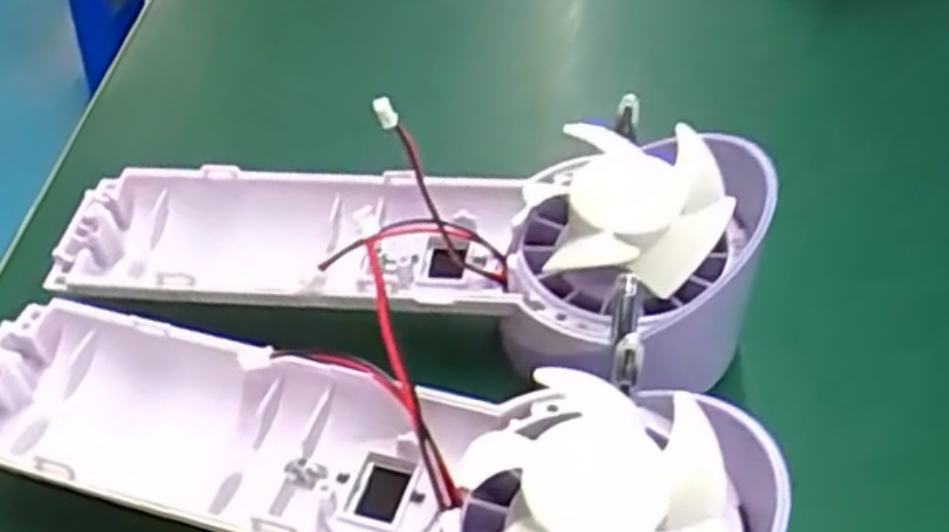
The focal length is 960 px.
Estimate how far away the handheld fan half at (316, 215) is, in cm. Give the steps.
Opposite edges: (53, 258), (757, 258)
Actual size ~ 17.4 cm
Apparent size = 757 - 53 = 704 px
Depth = focal length * actual size / apparent size = 960 * 17.4 / 704 = 23.7 cm
